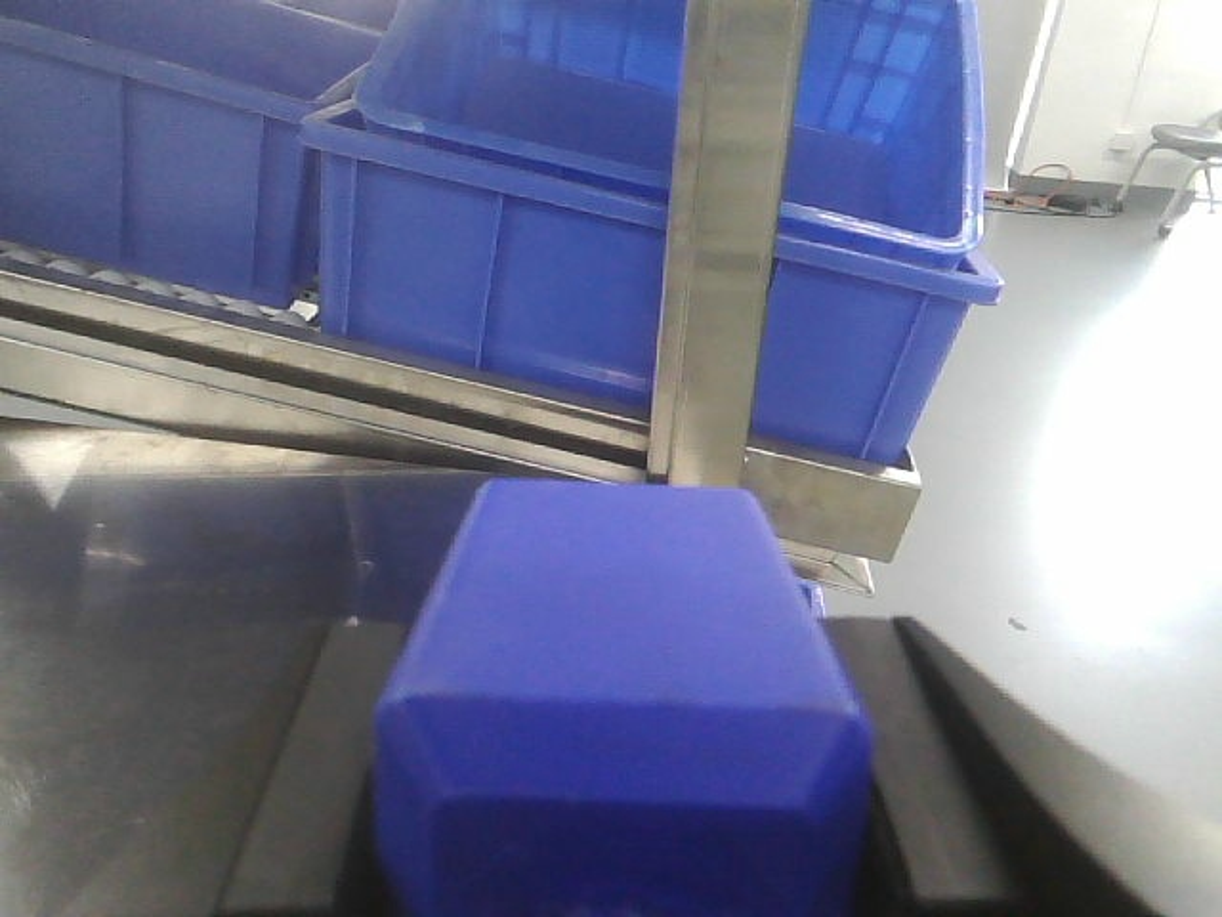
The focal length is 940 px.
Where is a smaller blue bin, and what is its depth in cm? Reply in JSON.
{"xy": [625, 730], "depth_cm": 7.5}
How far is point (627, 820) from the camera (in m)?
0.073
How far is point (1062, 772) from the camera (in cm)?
7.8
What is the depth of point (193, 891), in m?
0.069
